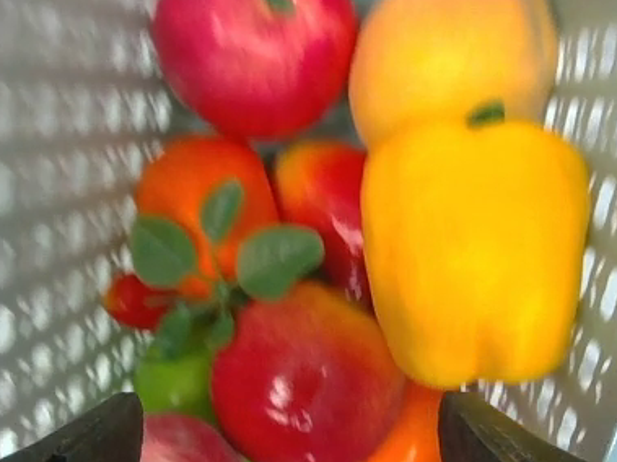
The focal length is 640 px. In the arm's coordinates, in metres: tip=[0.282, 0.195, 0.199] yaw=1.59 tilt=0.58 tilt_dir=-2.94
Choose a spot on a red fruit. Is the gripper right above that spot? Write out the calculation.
Red fruit: at (256, 23)
Spot straight below the gripper: (322, 303)
Error right in the image: about -0.025 m
Error up in the image: about 0.095 m
Image right, in the arm's axes = (cos(yaw), sin(yaw)) = (cos(1.59), sin(1.59)) = (-0.019, 1.000)
Image up, in the arm's axes = (-sin(yaw), cos(yaw)) = (-1.000, -0.019)
Move = error right * image right + error up * image up = -0.025 * (-0.019, 1.000) + 0.095 * (-1.000, -0.019) = (-0.095, -0.027) m
New position = tip + move = (0.282, 0.195) + (-0.095, -0.027) = (0.187, 0.168) m
Length of the move = sqrt((-0.095)^2 + (-0.027)^2) = 0.099 m
Lined up (within 0.02 m)? 0.099 >= 0.02, so no
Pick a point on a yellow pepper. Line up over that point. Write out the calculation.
Yellow pepper: at (476, 207)
Spot straight below the gripper: (322, 303)
Error right in the image: about 0.047 m
Error up in the image: about 0.039 m
Image right, in the arm's axes = (cos(yaw), sin(yaw)) = (cos(1.59), sin(1.59)) = (-0.019, 1.000)
Image up, in the arm's axes = (-sin(yaw), cos(yaw)) = (-1.000, -0.019)
Move = error right * image right + error up * image up = 0.047 * (-0.019, 1.000) + 0.039 * (-1.000, -0.019) = (-0.040, 0.046) m
New position = tip + move = (0.282, 0.195) + (-0.040, 0.046) = (0.242, 0.241) m
Length of the move = sqrt((-0.040)^2 + 0.046^2) = 0.061 m
Lined up already (within 0.02 m)? 0.061 >= 0.02, so no
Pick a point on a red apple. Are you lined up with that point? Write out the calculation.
Red apple: at (318, 173)
Spot straight below the gripper: (322, 303)
Error right in the image: about -0.005 m
Error up in the image: about 0.042 m
Image right, in the arm's axes = (cos(yaw), sin(yaw)) = (cos(1.59), sin(1.59)) = (-0.019, 1.000)
Image up, in the arm's axes = (-sin(yaw), cos(yaw)) = (-1.000, -0.019)
Move = error right * image right + error up * image up = -0.005 * (-0.019, 1.000) + 0.042 * (-1.000, -0.019) = (-0.042, -0.006) m
New position = tip + move = (0.282, 0.195) + (-0.042, -0.006) = (0.240, 0.189) m
Length of the move = sqrt((-0.042)^2 + (-0.006)^2) = 0.042 m
Lined up (within 0.02 m)? 0.042 >= 0.02, so no
